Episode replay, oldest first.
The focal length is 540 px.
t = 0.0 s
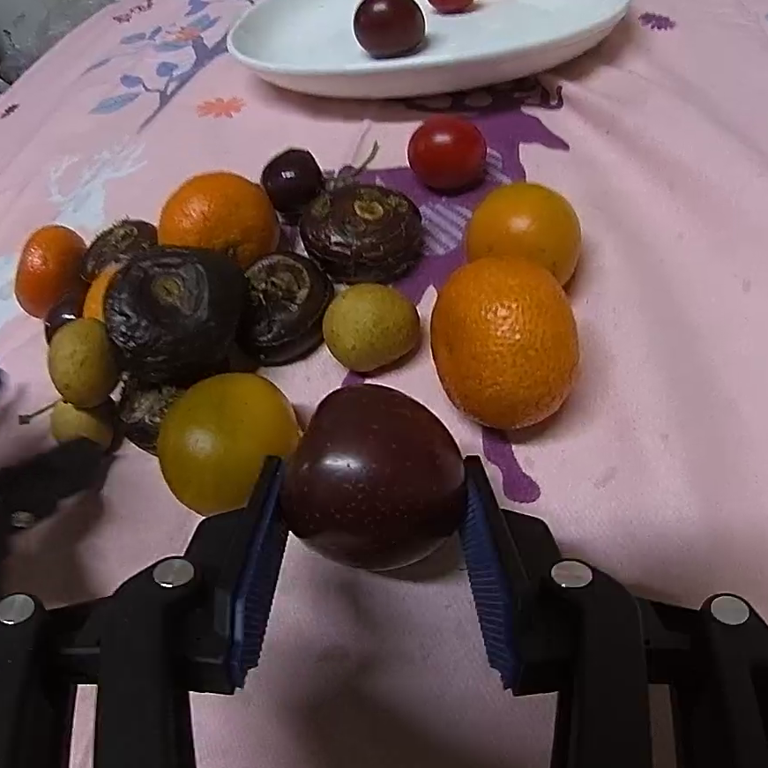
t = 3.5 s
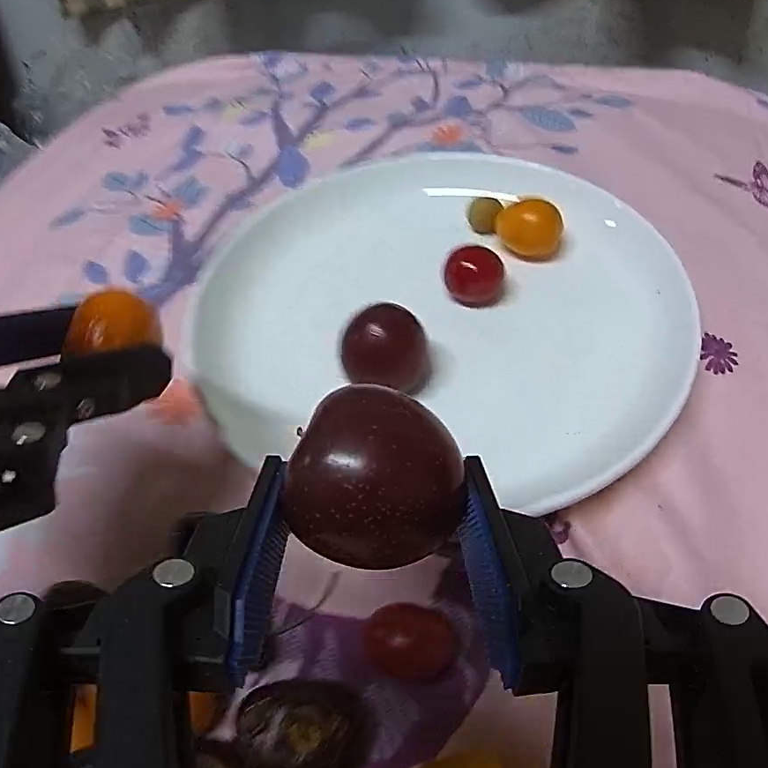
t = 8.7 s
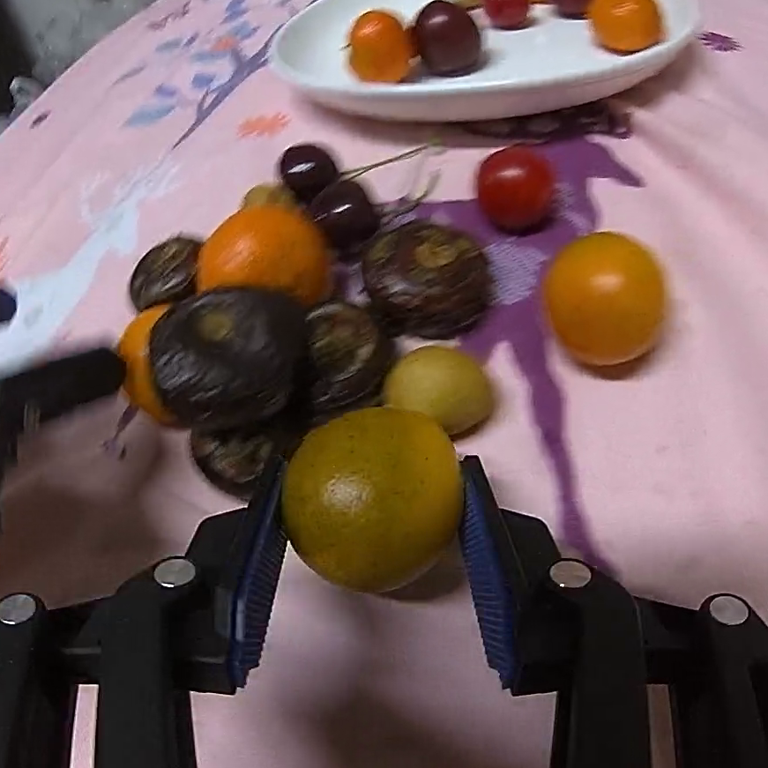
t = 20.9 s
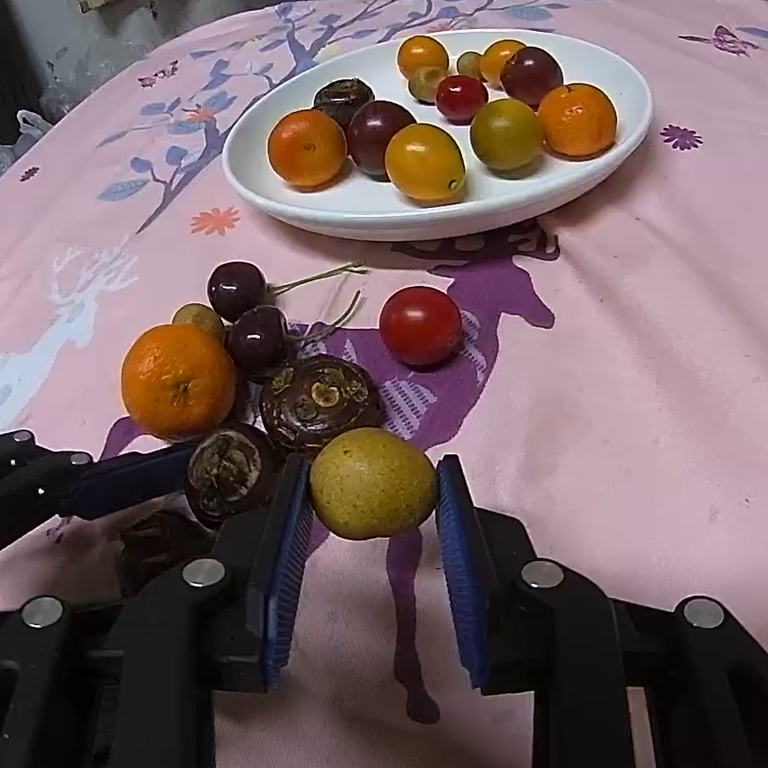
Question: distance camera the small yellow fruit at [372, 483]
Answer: 10.7 centimeters.

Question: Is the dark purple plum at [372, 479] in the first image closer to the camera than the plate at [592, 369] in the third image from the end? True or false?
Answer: True.

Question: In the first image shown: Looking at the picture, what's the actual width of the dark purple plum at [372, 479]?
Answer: 3.8 centimeters.

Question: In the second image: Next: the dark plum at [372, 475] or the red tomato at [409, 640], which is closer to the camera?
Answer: The dark plum.

